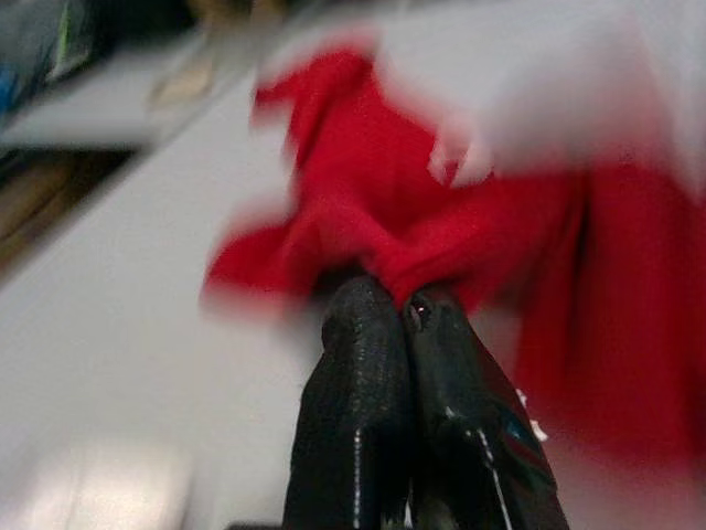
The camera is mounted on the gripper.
### i need the depth for point (434,311)
Use a full sentence.
By my estimate, point (434,311) is 2.9 inches from the camera.

### Please identify which of point (444,345) and point (266,18) is nearest the camera. Use a full sentence.
Looking at point (444,345) and point (266,18), the camera sits closer to point (444,345).

### Say how far point (381,303) is from point (444,345). Use a full sentence.
The real-world distance between point (381,303) and point (444,345) is approximately 0.6 inches.

### How far does point (357,293) lie from the point of view of this shot? Use a full sentence.
The range from the camera to point (357,293) is 3.2 inches.

### I want to know how far point (381,303) is from the camera. Use a full sentence.
Point (381,303) sits 3.1 inches from the camera.

### In this picture, how far from the camera is point (396,322)? Use a full sentence.
Point (396,322) is at a depth of 2.9 inches.

### Depth to point (209,33), please. Use a full sentence.
Point (209,33) lies at roughly 35.6 inches from the camera.

